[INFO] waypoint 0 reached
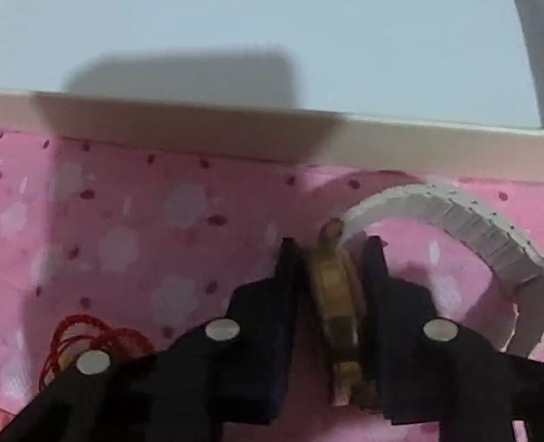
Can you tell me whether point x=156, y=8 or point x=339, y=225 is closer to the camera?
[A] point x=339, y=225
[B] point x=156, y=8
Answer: [A]
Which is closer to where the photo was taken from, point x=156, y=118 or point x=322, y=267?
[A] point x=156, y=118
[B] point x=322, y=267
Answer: [B]
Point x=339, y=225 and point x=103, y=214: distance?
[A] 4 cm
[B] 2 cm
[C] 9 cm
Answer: [C]
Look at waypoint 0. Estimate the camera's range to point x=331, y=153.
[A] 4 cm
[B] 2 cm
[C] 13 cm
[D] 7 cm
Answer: [C]
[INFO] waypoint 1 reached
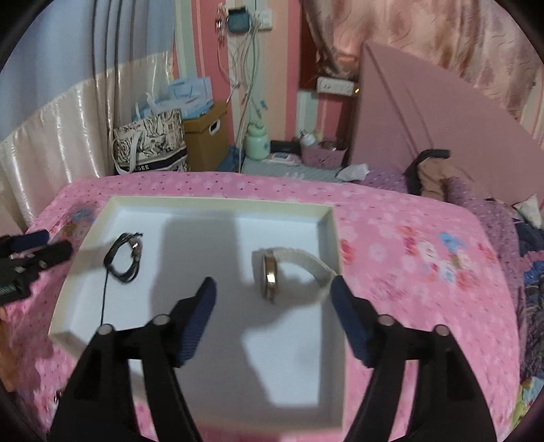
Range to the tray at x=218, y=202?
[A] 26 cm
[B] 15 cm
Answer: [A]
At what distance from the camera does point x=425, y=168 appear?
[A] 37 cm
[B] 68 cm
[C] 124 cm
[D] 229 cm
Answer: [B]
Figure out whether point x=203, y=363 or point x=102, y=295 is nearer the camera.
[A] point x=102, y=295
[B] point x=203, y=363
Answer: [B]
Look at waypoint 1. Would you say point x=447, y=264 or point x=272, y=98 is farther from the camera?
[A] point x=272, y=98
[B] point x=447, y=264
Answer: [A]
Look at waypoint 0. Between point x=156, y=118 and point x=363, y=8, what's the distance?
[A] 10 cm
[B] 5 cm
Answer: [A]
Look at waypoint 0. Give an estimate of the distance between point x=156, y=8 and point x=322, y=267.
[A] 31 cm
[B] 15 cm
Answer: [B]
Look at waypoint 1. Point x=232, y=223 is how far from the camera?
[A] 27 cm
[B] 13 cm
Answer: [A]
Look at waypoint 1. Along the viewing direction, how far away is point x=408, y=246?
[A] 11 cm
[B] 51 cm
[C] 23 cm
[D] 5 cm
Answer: [C]
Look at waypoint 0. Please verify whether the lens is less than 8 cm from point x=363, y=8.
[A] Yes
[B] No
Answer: [B]
